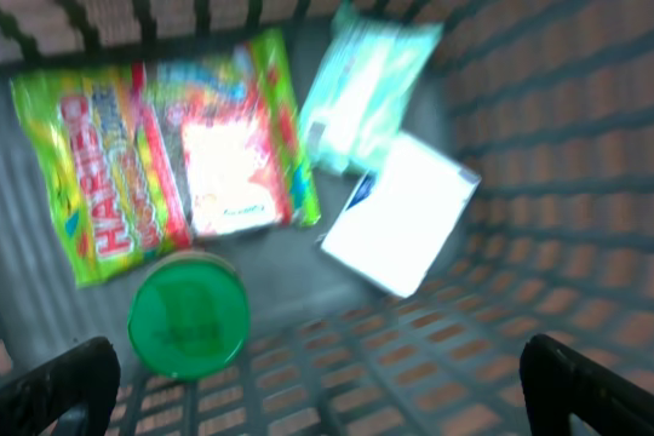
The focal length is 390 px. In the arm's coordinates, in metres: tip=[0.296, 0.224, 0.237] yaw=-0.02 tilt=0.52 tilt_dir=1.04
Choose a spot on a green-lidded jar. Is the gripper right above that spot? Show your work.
Green-lidded jar: pixel (188, 325)
Spot straight below the gripper: (244, 259)
Error right in the picture ≈ -0.037 m
Error up in the picture ≈ -0.028 m
Picture right, in the arm's axes = (cos(yaw), sin(yaw)) = (cos(-0.02), sin(-0.02)) = (1.000, -0.020)
Picture up, in the arm's axes = (-sin(yaw), cos(yaw)) = (0.020, 1.000)
Move = error right * picture right + error up * picture up = -0.037 * (1.000, -0.020) + (-0.028) * (0.020, 1.000) = (-0.038, -0.027) m
Goal = tip + move = (0.296, 0.224) + (-0.038, -0.027) = (0.258, 0.197) m
Distance to move = sqrt((-0.038)^2 + (-0.027)^2) = 0.047 m
Lined up (within 0.02 m)? 0.047 >= 0.02, so no
